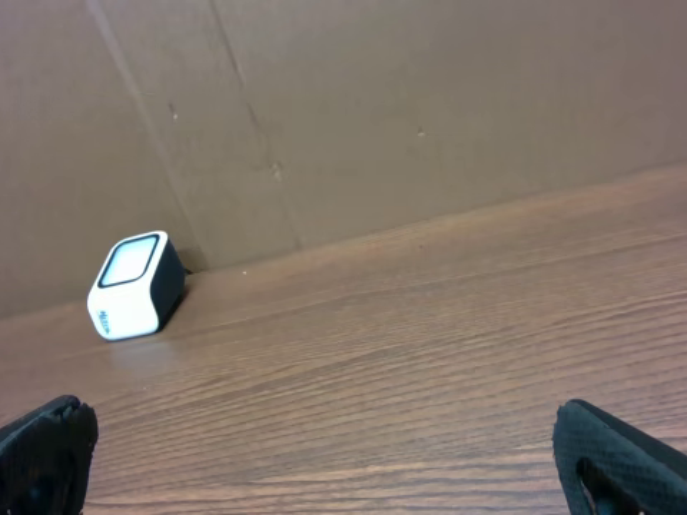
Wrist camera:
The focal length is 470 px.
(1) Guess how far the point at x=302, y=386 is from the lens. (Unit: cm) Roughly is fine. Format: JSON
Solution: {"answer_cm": 40}
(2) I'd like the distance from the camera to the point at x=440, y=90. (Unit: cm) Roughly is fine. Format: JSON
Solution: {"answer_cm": 55}
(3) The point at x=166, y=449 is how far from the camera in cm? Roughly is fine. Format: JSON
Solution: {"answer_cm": 38}
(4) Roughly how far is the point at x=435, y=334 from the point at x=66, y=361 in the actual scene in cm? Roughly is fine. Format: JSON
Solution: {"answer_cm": 45}
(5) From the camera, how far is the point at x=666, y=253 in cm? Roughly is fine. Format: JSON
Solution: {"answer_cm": 41}
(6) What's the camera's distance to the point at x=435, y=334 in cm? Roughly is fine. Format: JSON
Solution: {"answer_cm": 41}
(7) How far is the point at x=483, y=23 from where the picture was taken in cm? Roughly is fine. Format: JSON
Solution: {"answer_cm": 51}
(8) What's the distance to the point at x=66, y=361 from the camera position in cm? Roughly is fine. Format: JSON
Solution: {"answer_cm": 56}
